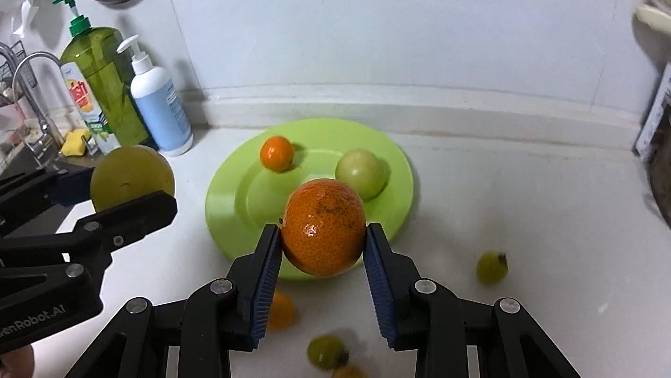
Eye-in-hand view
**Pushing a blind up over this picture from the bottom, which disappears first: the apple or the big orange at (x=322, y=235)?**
the big orange

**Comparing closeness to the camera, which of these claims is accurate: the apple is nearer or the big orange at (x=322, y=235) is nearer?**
the big orange is nearer

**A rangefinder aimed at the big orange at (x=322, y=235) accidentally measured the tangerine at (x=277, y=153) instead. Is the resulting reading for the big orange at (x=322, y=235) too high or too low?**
too high

